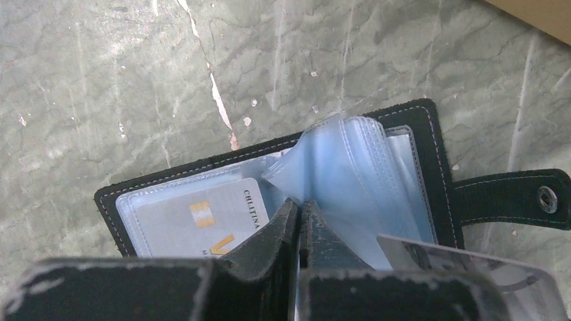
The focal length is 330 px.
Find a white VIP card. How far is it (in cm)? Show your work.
Pixel: (194, 225)
Edge pixels: (143, 239), (265, 209)
Size in pixels = sqrt((265 - 143)**2 + (239 - 209)**2) = 126 px
True size ~ 5.7 cm
Depth = focal length * true size / size in pixels = 330 * 5.7 / 126 = 14.9 cm
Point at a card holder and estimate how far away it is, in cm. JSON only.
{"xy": [458, 207], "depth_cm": 14.9}
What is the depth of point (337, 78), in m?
0.142
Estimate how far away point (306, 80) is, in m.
0.143
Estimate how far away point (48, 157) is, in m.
0.157
